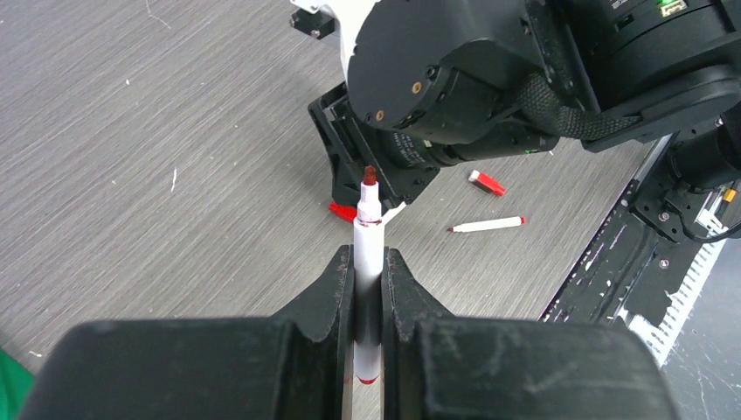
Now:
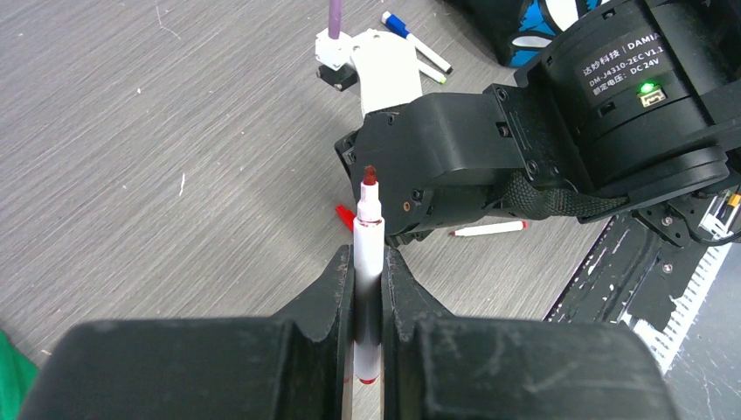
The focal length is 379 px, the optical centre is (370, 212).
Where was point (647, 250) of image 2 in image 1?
[643, 246]
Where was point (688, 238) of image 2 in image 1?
[683, 235]
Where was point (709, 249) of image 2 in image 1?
[705, 245]
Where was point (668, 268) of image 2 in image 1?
[665, 263]
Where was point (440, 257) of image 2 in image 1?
[438, 254]
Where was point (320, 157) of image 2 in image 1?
[315, 153]
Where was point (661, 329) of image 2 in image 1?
[657, 324]
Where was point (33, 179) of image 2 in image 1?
[17, 174]
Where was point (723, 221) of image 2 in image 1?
[719, 217]
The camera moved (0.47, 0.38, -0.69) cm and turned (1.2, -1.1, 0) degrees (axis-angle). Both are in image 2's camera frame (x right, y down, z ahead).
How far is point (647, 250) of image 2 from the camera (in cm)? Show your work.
Match in image 1: (643, 246)
Lens distortion: small
With the camera's turn undone = (643, 246) rotated by (-1.2, 1.1, 0) degrees = (655, 255)
Parallax in x = 655 - 647 = 8 px, too small to triangulate
Depth by eye ≈ 43.1 cm
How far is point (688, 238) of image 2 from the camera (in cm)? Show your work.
Match in image 1: (683, 235)
Lens distortion: small
With the camera's turn undone = (683, 235) rotated by (-1.2, 1.1, 0) degrees = (696, 243)
Parallax in x = 696 - 688 = 8 px, too small to triangulate
Depth by eye ≈ 43.3 cm
